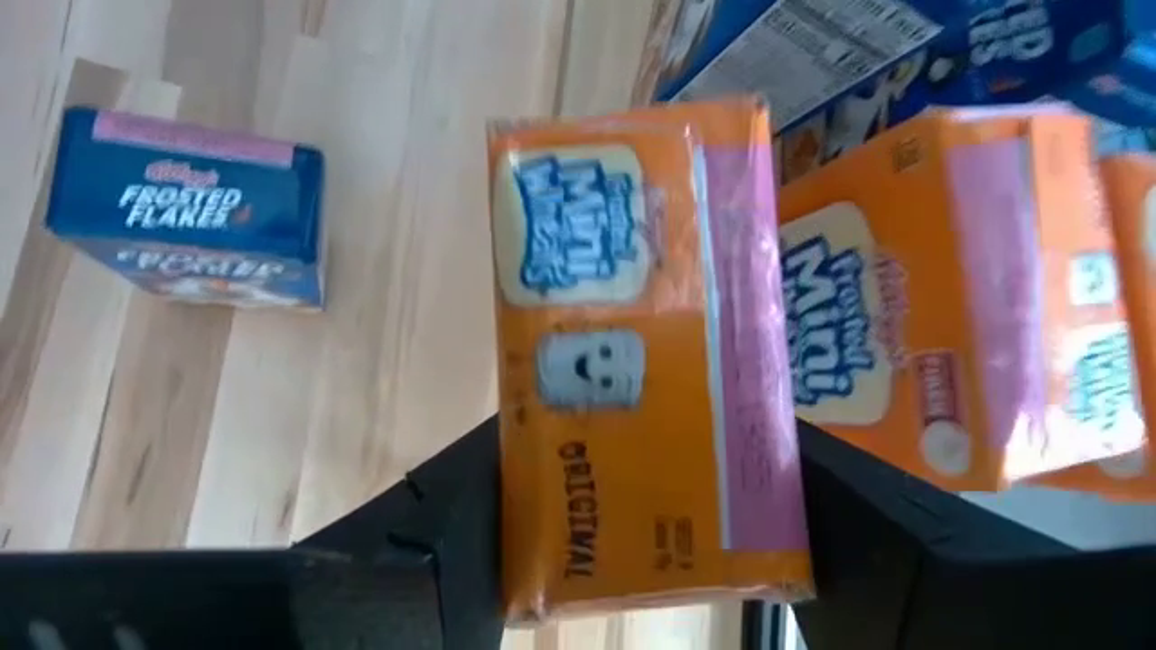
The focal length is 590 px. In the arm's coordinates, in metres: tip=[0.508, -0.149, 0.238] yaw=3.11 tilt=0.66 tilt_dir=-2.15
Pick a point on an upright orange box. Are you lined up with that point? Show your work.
Upright orange box: at (636, 343)
Spot straight below the gripper: (447, 433)
Gap right in the image ≈ -0.017 m (measured in the arm's xy plane; from this camera angle, the point appears right of the landing spot)
Gap up in the image ≈ 0.009 m
Image right, in the arm's axes = (cos(yaw), sin(yaw)) = (cos(3.11), sin(3.11)) = (-1.000, 0.032)
Image up, in the arm's axes = (-sin(yaw), cos(yaw)) = (-0.032, -1.000)
Move = gap right × image right + gap up × image up = -0.017 × (-1.000, 0.032) + 0.009 × (-0.032, -1.000) = (0.017, -0.010) m
Target = tip + move = (0.508, -0.149) + (0.017, -0.010) = (0.525, -0.159) m
Distance to move = √(0.017² + (-0.010)²) = 0.01972 m
Lined up (within 0.02 m)? 0.01972 < 0.02, so yes
